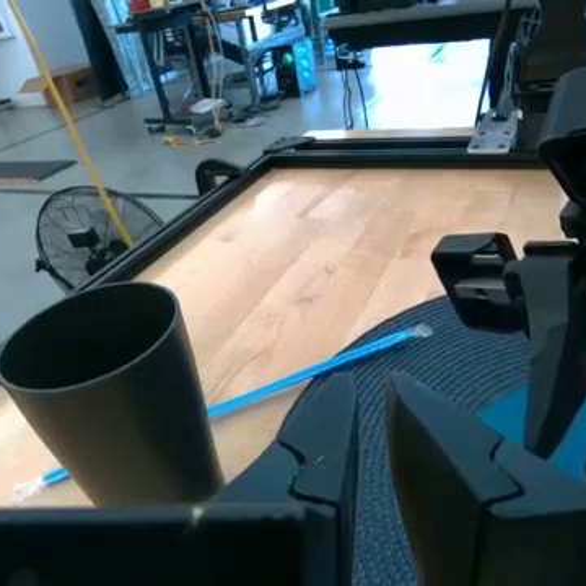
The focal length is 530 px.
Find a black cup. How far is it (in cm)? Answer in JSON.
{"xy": [101, 391], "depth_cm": 19.5}
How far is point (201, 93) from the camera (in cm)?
487.3
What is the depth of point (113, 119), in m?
5.346
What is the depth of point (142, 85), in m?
5.826
